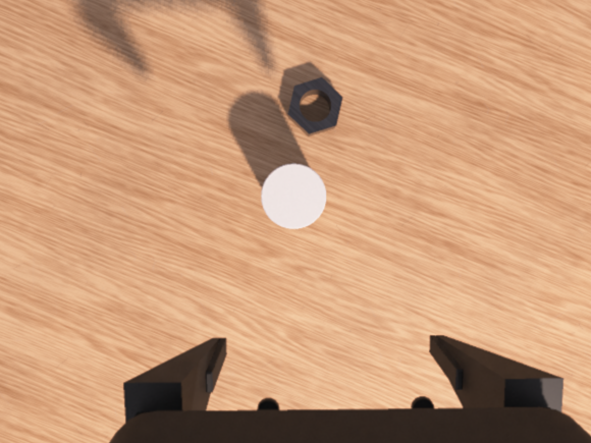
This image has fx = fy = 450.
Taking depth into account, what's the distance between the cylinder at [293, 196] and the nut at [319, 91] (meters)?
roughly 0.084 meters
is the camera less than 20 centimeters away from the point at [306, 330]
no
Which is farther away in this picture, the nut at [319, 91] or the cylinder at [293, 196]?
It would be the nut.
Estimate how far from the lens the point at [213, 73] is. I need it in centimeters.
About 30.4 centimeters from the camera.
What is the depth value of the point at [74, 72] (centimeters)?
Around 30.4 centimeters.
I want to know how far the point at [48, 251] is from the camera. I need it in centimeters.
Estimated at 31.4 centimeters.
